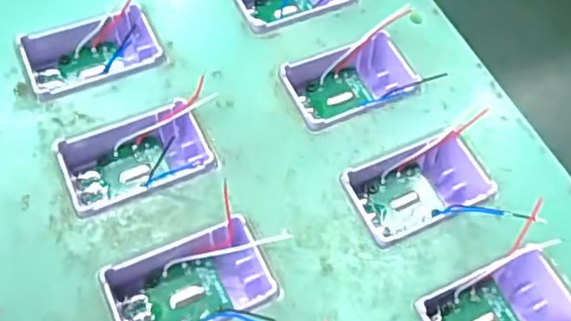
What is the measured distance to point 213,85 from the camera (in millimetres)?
142

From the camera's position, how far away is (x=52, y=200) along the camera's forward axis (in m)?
0.12

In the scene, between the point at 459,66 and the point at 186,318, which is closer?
the point at 186,318

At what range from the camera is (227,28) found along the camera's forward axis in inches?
5.96

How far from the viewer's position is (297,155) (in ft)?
0.44

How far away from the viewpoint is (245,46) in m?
0.15

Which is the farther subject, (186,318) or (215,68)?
(215,68)

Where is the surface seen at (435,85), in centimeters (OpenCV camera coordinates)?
(3.8, -1.9, 14.7)

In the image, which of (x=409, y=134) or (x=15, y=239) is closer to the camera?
(x=15, y=239)

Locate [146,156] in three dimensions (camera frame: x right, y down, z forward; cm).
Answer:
(-3.3, -0.1, 13.9)

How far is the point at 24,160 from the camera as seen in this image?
0.418ft

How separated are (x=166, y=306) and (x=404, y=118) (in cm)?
7.0

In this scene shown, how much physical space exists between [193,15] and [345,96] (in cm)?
4.5

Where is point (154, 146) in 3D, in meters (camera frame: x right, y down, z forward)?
(-0.031, -0.003, 0.140)

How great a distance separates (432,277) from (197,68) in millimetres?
73

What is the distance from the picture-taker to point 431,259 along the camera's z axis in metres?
0.12

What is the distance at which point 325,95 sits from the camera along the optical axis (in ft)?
0.50

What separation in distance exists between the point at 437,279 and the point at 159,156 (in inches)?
2.73

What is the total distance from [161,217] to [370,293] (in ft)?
0.15

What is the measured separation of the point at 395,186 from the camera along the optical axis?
14.1 centimetres
